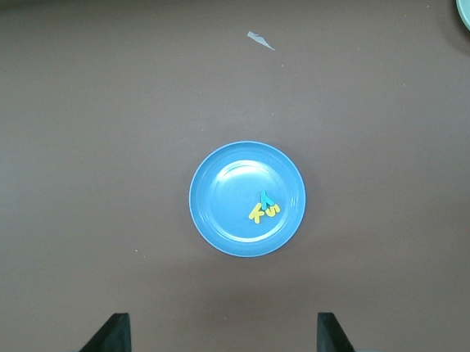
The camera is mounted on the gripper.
Tell me whether the blue plate at (245, 175) is left or right of the end effector.
Answer:
right
Estimate how far from the lens the blue plate at (245, 175) is.
Answer:
55.5 cm
